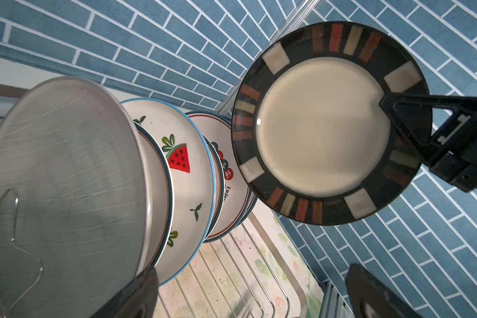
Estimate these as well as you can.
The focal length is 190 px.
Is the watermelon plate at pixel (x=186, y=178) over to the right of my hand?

No.

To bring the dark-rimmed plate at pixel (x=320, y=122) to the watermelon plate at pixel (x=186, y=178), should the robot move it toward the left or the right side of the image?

left

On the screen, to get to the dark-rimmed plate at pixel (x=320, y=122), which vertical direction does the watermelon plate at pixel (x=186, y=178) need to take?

up

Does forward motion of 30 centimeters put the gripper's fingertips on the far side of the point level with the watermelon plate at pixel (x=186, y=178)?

Yes.

